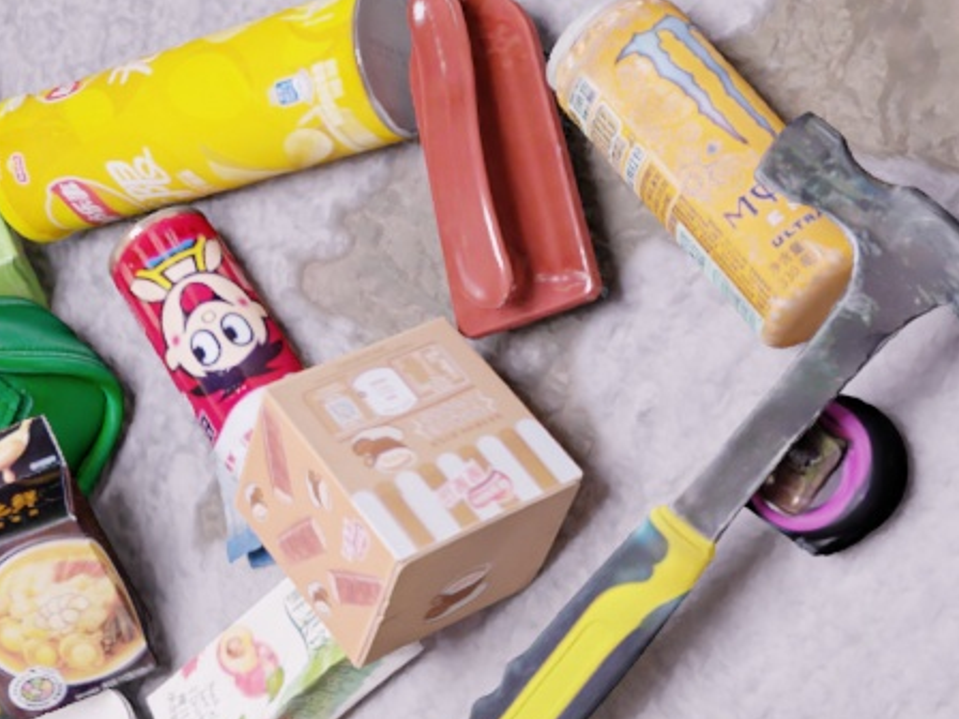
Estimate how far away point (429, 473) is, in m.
0.75
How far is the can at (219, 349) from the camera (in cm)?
88.2
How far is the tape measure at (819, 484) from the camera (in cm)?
72.3
